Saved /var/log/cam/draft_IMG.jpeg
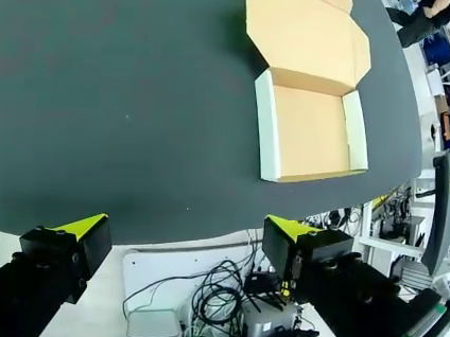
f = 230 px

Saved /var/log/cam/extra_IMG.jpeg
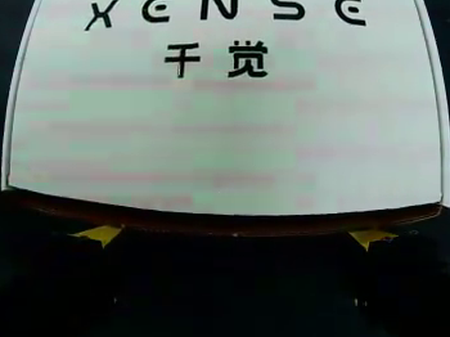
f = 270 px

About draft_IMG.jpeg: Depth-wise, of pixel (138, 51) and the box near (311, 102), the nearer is pixel (138, 51).
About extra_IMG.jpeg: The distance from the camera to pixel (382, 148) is 8.0 centimetres.
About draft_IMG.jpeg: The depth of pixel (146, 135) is 25.7 centimetres.
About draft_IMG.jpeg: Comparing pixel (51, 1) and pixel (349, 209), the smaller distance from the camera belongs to pixel (51, 1).
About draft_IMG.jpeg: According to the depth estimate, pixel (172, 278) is 91.8 centimetres from the camera.
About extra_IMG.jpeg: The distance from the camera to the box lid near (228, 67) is 8.3 centimetres.
